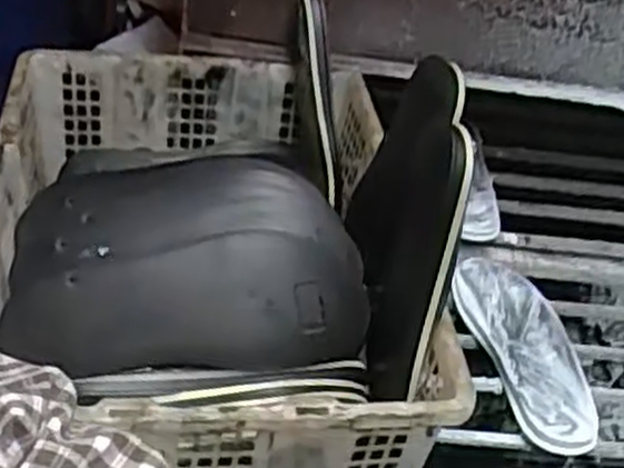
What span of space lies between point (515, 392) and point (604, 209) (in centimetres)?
44.1

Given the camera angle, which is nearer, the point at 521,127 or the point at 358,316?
the point at 358,316

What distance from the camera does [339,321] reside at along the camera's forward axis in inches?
27.22

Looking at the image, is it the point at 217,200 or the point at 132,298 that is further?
the point at 217,200

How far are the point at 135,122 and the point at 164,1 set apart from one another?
0.495m

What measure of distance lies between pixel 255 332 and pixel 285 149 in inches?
13.69

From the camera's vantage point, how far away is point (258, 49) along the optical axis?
0.959m

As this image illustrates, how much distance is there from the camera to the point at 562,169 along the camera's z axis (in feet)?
4.180

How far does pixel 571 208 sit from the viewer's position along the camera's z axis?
1200 millimetres

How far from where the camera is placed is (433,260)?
67.2 centimetres

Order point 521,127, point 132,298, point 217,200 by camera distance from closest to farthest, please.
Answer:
1. point 132,298
2. point 217,200
3. point 521,127

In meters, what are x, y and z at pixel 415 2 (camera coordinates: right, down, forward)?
(0.109, -0.245, 0.944)

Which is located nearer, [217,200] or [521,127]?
[217,200]

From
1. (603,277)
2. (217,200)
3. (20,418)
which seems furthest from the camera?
(603,277)

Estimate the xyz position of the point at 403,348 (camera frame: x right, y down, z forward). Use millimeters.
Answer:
(71, 90, 697)

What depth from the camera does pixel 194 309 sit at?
67.4 centimetres

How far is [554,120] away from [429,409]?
0.810 meters

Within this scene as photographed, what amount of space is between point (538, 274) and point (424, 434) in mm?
512

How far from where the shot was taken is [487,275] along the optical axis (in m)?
0.993

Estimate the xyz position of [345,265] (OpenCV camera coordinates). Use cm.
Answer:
(2.6, 2.5, 70.5)

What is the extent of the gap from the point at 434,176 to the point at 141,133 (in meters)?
0.387

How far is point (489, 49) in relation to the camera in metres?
0.984

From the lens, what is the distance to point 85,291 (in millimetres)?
666
